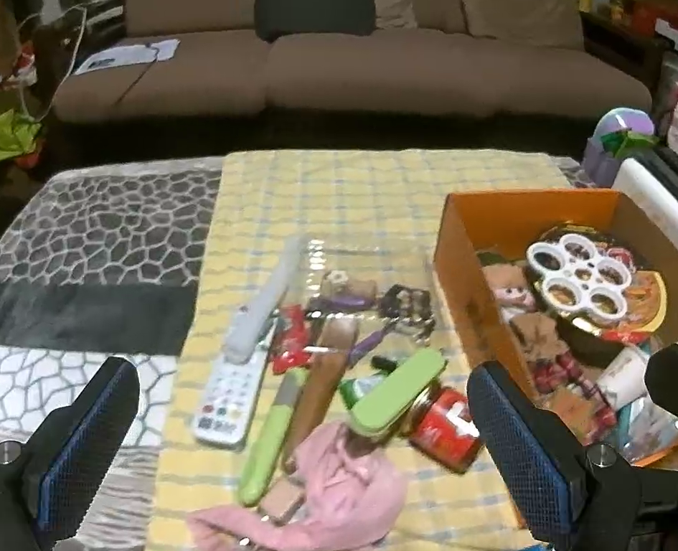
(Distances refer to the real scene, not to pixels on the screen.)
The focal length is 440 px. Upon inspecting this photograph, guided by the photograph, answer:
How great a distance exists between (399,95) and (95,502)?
105.0cm

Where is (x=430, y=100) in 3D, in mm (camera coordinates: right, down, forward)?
(241, -443, 1053)

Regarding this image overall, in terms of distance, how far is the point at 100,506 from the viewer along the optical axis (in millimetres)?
268

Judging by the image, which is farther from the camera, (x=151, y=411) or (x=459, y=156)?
(x=459, y=156)

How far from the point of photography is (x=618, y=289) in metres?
0.358

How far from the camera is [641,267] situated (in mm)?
404

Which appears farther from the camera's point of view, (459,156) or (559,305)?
(459,156)

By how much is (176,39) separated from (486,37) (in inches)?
42.34

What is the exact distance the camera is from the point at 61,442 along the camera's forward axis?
0.072m

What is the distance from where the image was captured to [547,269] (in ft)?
1.304

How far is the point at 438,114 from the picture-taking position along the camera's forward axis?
107.8cm

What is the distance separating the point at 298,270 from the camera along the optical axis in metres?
0.467

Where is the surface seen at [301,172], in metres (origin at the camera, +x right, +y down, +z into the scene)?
(-0.052, -0.145, 0.611)

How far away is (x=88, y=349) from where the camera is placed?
0.376 m

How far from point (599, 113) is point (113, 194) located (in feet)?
4.312

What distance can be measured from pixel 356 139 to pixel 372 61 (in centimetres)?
21.4

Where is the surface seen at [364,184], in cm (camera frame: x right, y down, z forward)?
(3.5, -12.3, 59.4)

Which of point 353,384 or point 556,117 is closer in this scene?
point 353,384

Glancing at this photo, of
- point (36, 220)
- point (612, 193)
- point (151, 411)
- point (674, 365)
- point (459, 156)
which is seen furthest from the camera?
point (459, 156)

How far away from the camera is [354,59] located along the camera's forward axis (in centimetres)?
105.2

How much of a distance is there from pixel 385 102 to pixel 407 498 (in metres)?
0.961

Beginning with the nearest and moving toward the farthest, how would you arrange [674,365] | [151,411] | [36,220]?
[674,365], [151,411], [36,220]

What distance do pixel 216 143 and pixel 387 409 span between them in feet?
3.204
